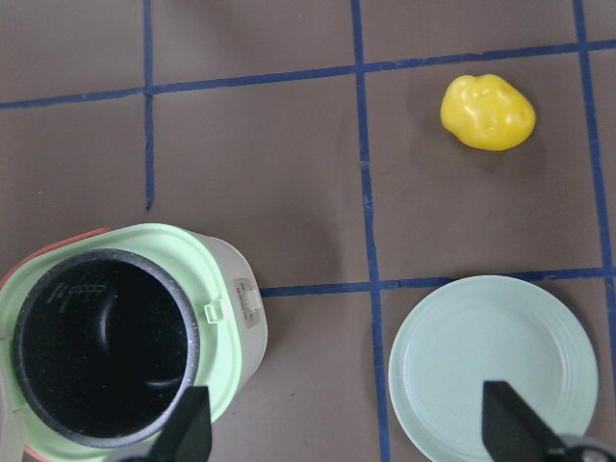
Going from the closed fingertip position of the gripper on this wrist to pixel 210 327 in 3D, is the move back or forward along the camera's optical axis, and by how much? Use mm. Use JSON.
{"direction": "forward", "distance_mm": 166}

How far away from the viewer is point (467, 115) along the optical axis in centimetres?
44.3

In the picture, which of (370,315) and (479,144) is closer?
(479,144)

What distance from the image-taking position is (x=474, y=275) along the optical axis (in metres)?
0.474

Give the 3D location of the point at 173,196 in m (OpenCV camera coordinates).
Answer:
(-0.155, -0.039, 0.511)

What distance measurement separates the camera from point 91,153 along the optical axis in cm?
52.4

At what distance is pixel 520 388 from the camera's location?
1.493 ft

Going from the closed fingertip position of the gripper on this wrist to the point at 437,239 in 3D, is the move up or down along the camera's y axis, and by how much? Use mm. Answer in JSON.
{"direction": "up", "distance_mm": 49}

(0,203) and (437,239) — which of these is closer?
(437,239)

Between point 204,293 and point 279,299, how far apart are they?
0.169m

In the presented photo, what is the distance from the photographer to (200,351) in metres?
0.317

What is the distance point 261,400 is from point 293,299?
114mm

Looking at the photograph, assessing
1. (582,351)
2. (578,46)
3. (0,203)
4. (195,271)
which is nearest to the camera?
(195,271)

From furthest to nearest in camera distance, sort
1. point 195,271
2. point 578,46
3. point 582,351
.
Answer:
point 578,46 > point 582,351 > point 195,271

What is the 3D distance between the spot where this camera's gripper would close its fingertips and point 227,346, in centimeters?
18.2

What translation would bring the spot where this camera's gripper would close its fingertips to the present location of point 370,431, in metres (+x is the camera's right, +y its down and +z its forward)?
(0.052, 0.154, 0.312)

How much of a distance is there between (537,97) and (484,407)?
0.432 metres

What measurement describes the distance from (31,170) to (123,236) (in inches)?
10.84

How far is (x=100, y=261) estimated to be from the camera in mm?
346

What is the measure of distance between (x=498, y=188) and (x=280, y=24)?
0.999ft

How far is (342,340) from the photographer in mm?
482

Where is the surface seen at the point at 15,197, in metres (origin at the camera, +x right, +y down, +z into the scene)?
(-0.349, -0.039, 0.529)

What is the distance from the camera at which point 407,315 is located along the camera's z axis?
47.7cm

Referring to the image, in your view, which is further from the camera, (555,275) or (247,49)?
(247,49)

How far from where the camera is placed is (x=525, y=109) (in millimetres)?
437

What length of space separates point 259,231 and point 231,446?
9.24 inches

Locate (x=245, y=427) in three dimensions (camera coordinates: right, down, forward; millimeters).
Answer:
(-69, 213, 484)
